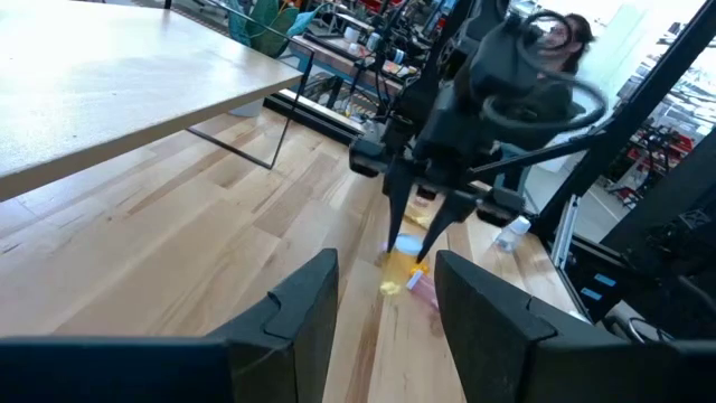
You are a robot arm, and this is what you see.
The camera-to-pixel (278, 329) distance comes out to 0.06m.
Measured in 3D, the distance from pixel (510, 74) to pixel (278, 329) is 0.31m.
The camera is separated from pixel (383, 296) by 0.40m.
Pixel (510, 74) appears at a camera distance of 0.30m.
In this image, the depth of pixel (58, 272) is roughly 0.27m.
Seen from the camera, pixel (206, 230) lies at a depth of 0.37m.
